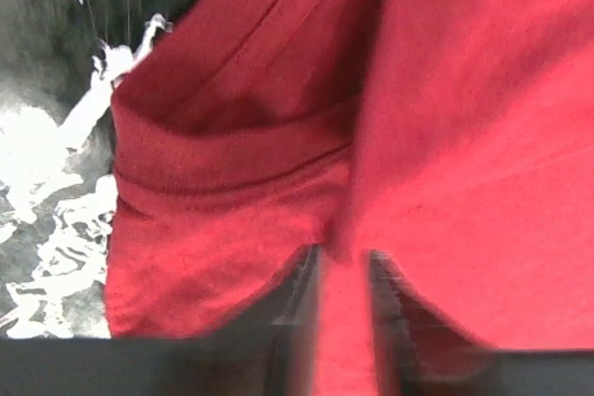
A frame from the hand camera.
Operator: How far must I translate sideways so my jaws align with the maroon t-shirt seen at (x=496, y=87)? [centimetres] Tell me briefly.
Robot: Just about 5.4 centimetres right.
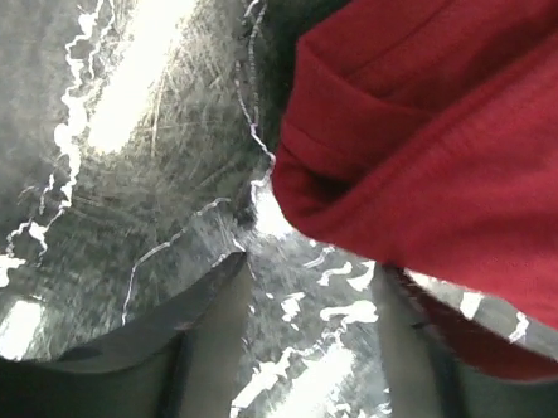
Operator: How far must I translate sideways so my jaws align with the maroon t-shirt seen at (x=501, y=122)? [centimetres] Tell me briefly.
Robot: Just about 5.2 centimetres right.
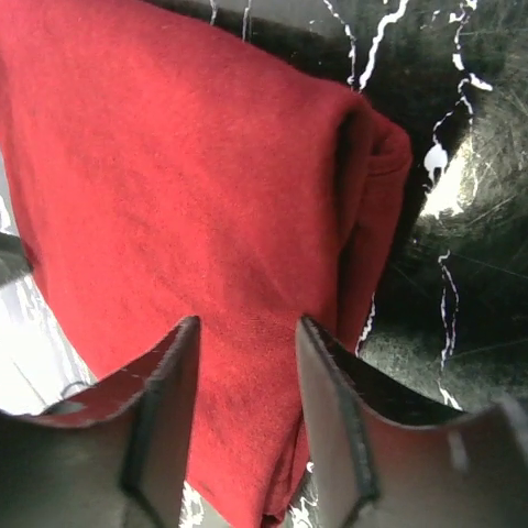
Operator: How far must I translate sideways so my jaws align with the red cloth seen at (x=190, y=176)? [centimetres] Tell me briefly.
Robot: Just about 1.9 centimetres left.
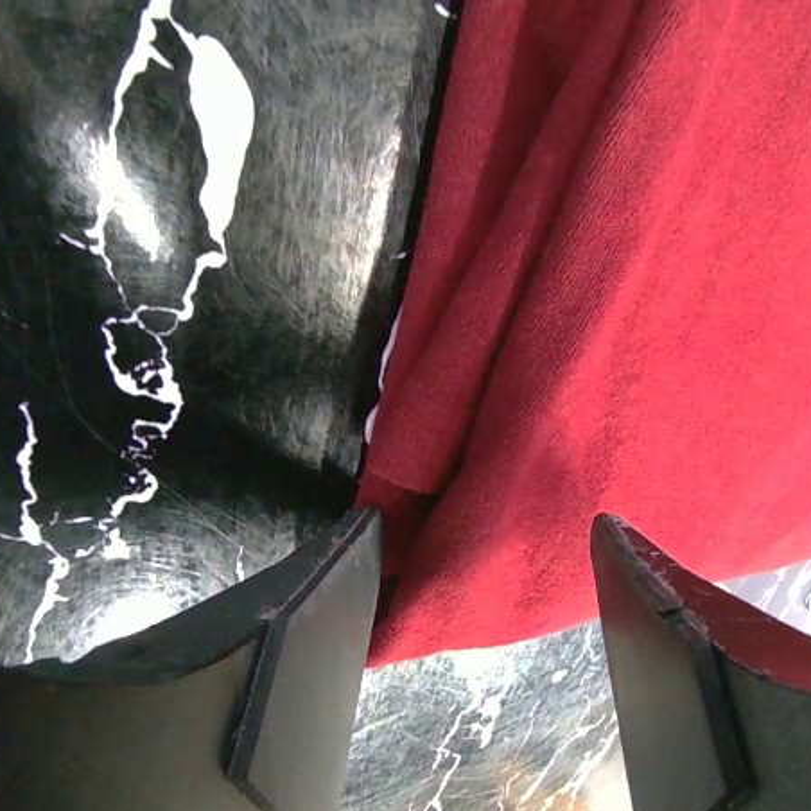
Operator: How far must I translate sideways so my jaws align with the red cloth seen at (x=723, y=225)? [centimetres] Tell me briefly.
Robot: Just about 4.9 centimetres right.
